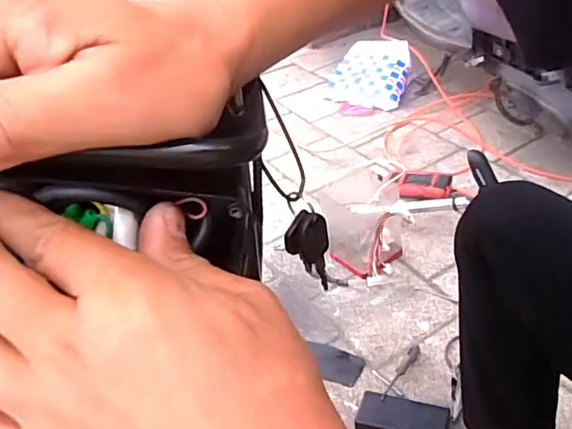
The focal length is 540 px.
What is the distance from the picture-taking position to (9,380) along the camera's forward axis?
0.198 meters

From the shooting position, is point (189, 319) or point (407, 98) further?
point (407, 98)

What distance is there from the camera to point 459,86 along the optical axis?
197.1cm

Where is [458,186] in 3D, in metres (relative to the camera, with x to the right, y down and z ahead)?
(0.488, -0.079, 1.495)

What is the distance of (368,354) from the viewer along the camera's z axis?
43.14 inches

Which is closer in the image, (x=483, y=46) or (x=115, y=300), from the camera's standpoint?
(x=115, y=300)

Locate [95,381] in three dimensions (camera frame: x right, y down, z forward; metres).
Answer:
(-0.061, 0.054, 0.182)

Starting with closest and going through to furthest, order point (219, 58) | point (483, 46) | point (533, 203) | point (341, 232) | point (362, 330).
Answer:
1. point (219, 58)
2. point (533, 203)
3. point (362, 330)
4. point (341, 232)
5. point (483, 46)

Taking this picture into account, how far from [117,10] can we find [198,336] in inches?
4.80

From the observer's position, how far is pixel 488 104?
185.9cm

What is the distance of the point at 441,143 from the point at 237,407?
1.665 metres

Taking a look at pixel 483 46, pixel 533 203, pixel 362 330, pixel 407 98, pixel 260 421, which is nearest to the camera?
pixel 260 421

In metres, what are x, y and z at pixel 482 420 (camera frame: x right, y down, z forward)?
(0.264, 0.278, 0.686)

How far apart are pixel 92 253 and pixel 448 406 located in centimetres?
91.4

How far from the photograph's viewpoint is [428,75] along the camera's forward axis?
77.82 inches

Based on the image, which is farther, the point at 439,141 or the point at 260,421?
the point at 439,141

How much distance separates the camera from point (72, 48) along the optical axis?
0.200 metres

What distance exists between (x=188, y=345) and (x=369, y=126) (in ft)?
5.940

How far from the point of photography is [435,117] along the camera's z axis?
5.968ft

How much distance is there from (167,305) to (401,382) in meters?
0.939

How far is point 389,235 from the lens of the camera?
129.2 cm

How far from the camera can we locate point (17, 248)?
21.7cm

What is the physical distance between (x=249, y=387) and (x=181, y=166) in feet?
0.317
